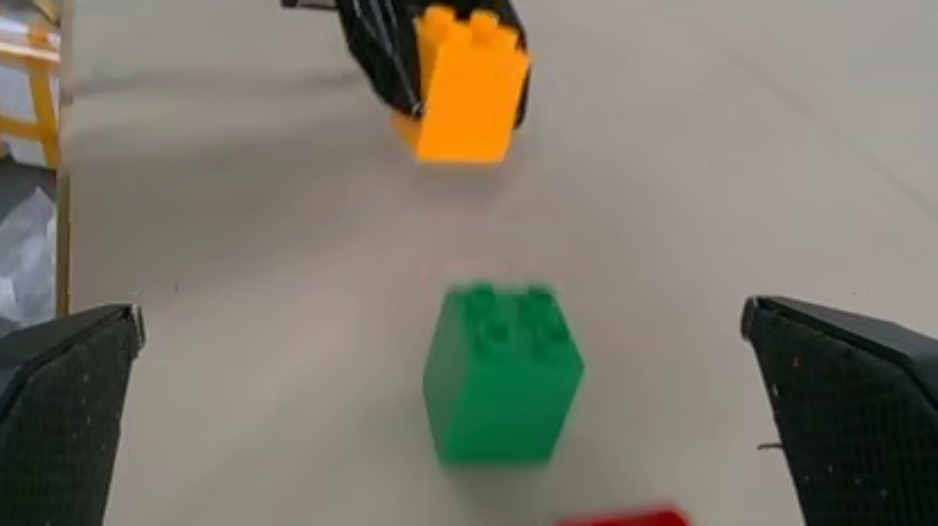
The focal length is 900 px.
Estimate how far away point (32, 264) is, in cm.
117.6
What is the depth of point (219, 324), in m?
0.27
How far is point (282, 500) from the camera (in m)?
0.22
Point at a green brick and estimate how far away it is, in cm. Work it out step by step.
Position in the image: (502, 369)
Endpoints: (502, 291), (502, 461)
Size in the image = 461 − 291 = 170 px
Physical size ≈ 4.6 cm
Distance = focal length × physical size / size in the image = 900 × 4.6 / 170 = 24.4 cm
